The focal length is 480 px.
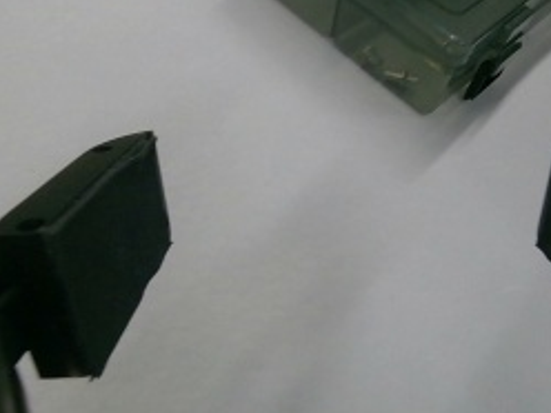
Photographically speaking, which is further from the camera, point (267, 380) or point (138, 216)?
point (267, 380)

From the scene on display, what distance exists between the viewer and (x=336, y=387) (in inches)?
6.44

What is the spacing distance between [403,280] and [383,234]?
0.02m

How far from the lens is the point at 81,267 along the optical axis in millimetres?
79

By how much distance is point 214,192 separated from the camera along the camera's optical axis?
19.9cm

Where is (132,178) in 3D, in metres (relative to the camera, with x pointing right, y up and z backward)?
(-0.027, 0.005, -0.094)

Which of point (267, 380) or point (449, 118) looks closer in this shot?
point (267, 380)

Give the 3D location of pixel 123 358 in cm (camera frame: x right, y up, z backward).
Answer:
(-5.0, -5.1, -16.6)

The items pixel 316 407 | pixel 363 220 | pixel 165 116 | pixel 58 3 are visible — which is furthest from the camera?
pixel 58 3

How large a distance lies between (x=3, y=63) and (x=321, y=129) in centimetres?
14.4

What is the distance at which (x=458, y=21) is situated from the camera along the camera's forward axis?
0.19 m

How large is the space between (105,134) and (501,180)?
0.570ft

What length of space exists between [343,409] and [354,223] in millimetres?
71

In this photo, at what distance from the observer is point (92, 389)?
0.16m

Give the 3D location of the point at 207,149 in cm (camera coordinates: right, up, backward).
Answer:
(-2.8, 2.4, -20.9)

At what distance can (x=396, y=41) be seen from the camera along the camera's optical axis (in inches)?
8.17

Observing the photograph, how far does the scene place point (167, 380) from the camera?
0.16 meters

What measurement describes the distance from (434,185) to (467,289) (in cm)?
4.8

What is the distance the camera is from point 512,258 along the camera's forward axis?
0.624 ft

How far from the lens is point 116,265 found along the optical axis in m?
0.09

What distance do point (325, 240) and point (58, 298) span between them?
12.7 centimetres

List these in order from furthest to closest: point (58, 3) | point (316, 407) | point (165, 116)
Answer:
1. point (58, 3)
2. point (165, 116)
3. point (316, 407)
